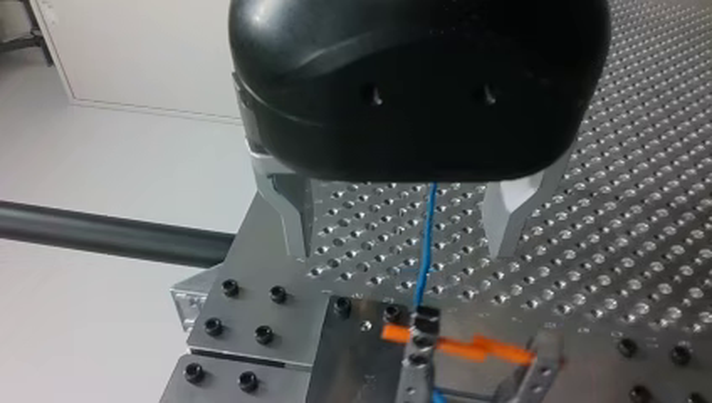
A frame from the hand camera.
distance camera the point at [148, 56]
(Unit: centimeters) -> 152.6 cm
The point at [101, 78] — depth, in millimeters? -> 1594 mm
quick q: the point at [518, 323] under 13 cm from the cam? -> No
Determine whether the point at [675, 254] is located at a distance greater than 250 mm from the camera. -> Yes
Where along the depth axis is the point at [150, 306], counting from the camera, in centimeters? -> 119.4 cm
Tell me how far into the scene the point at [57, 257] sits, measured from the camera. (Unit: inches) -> 50.4 in
